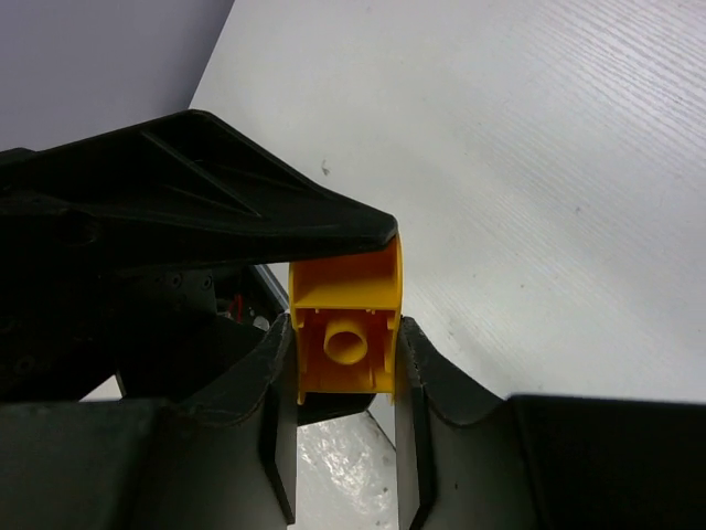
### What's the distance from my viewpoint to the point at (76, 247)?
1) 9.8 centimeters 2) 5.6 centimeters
1

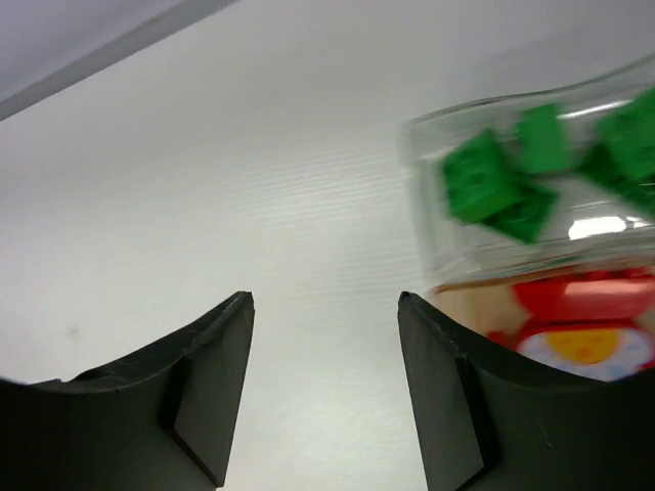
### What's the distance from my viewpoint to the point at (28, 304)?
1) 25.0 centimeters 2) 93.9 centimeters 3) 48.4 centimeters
3

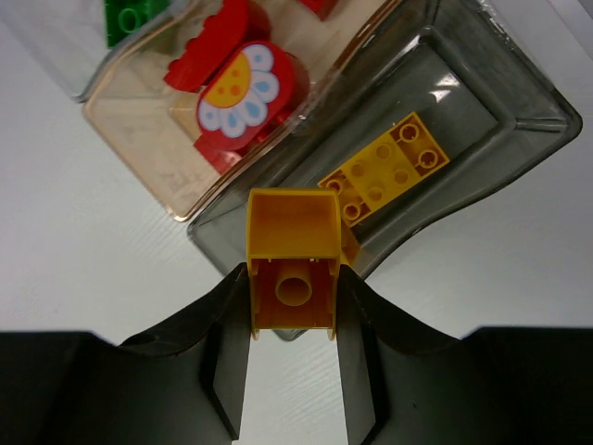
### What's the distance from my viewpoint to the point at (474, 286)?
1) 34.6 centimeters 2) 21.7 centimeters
2

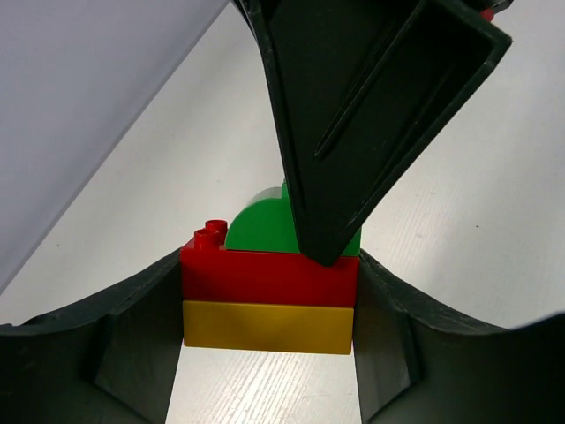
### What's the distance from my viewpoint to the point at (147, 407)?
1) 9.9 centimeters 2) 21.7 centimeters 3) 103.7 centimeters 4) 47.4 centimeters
1

